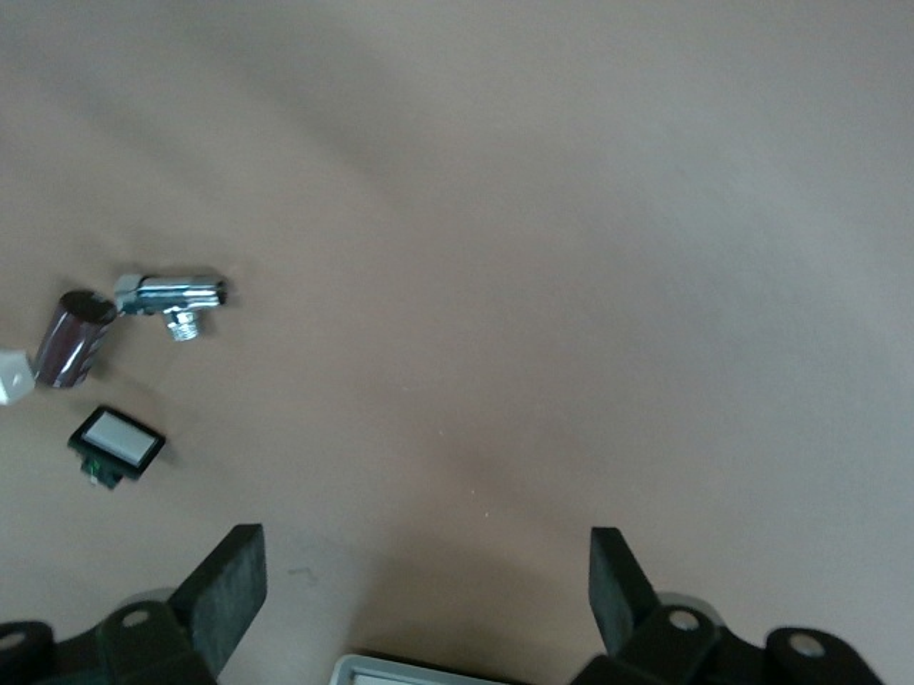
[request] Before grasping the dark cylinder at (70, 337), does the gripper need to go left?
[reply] yes
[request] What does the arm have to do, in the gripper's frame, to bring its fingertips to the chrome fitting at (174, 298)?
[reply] left 15.3 centimeters, up 7.7 centimeters, forward 15.7 centimeters
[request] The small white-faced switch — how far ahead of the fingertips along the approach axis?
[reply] 20.4 centimeters
